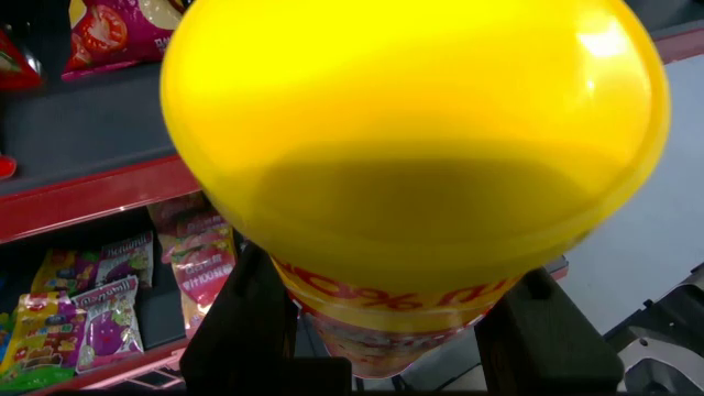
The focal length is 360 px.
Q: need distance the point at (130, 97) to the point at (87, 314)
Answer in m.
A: About 0.442 m.
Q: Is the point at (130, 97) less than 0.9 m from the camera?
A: yes
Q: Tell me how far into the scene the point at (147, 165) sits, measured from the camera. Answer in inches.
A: Approximately 12.9 in.
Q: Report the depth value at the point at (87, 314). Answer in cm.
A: Its depth is about 61.9 cm.
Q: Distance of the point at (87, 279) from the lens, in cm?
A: About 67.8 cm from the camera.
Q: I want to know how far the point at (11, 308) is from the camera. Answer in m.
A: Close to 0.658 m.
